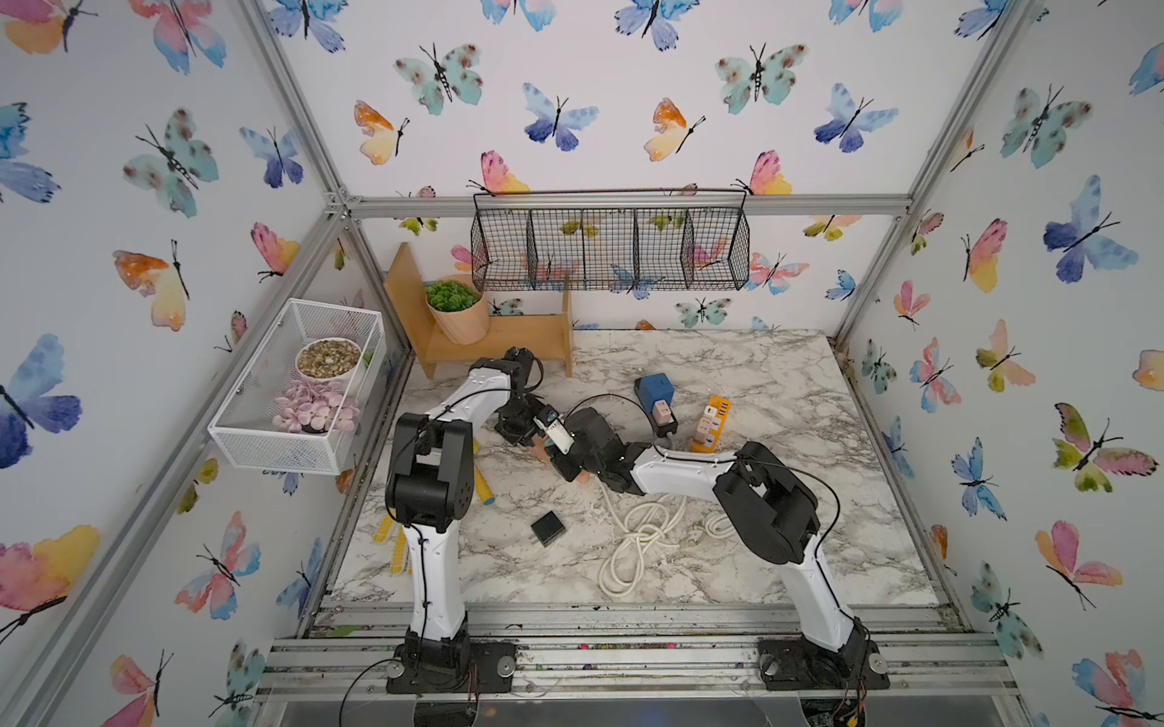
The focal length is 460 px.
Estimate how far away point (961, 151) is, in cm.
84.5
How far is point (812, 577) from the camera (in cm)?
58.3
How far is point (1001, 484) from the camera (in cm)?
76.8
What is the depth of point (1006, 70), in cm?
75.3
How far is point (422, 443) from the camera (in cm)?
59.9
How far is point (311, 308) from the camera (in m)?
0.76
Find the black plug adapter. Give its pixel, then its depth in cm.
(547, 527), 88.4 cm
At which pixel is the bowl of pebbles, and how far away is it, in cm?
(330, 358), 72.5 cm
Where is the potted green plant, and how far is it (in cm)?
(458, 305), 103.1 cm
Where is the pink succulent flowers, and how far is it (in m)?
(305, 405), 0.631 m
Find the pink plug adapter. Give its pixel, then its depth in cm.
(662, 414), 99.0 cm
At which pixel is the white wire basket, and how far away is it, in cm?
(312, 403), 63.2 cm
